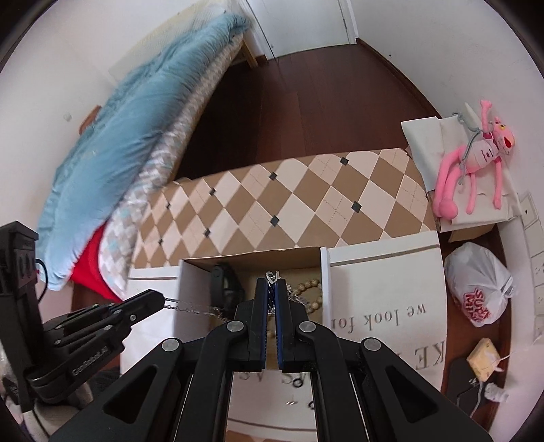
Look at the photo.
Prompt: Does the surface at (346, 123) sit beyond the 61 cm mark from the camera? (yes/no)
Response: Yes

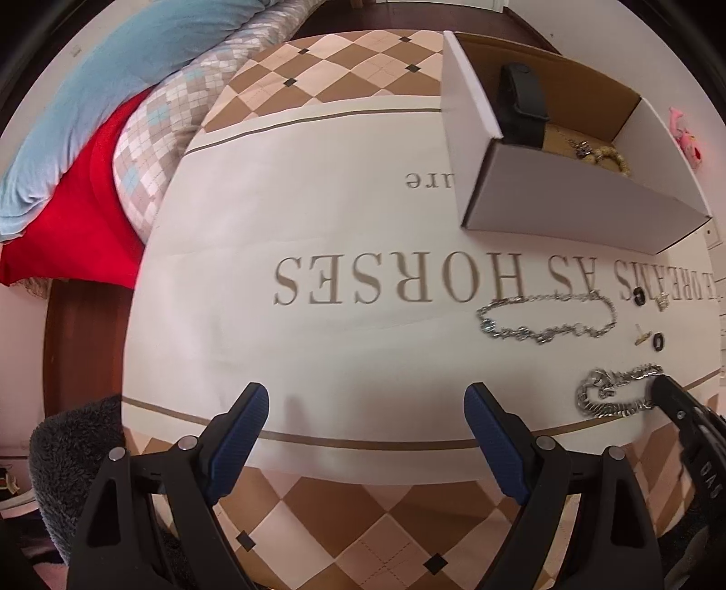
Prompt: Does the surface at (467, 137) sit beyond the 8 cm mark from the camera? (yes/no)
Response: Yes

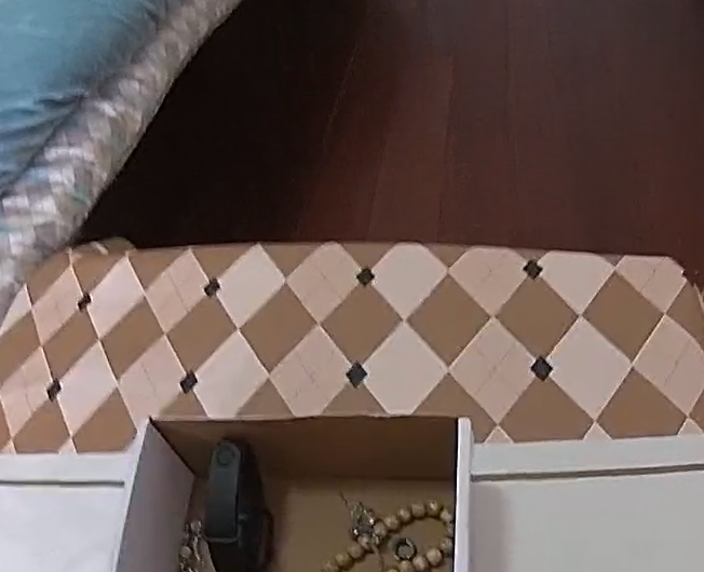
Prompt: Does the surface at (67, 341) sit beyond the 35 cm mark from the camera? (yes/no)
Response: Yes

